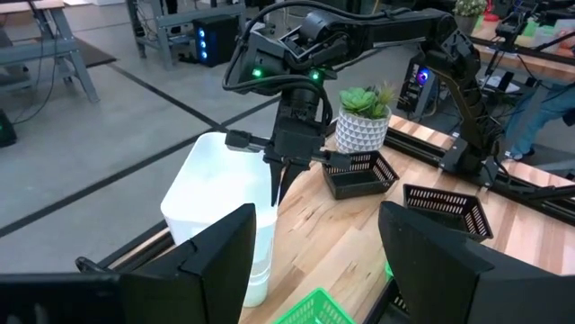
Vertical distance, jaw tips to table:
15 inches.
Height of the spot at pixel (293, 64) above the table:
13 inches.
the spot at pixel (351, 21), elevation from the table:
15 inches.
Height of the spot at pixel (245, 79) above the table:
13 inches.
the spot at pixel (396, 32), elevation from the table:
14 inches.
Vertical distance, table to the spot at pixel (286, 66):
13 inches.
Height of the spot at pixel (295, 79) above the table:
13 inches.
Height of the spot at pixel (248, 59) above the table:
14 inches.
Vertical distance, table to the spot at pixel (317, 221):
0 inches.
